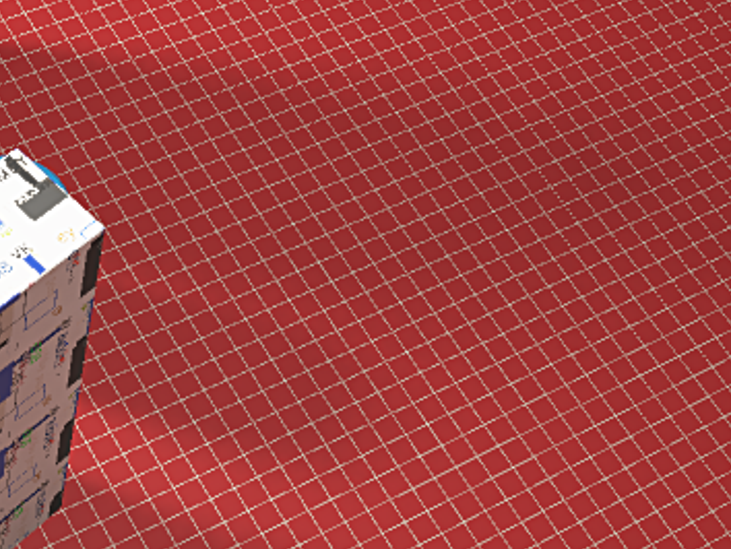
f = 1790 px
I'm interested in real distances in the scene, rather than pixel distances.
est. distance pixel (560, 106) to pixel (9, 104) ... 383 millimetres.
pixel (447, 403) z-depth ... 1119 millimetres.
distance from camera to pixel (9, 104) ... 1169 millimetres.
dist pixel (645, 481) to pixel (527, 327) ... 124 millimetres.
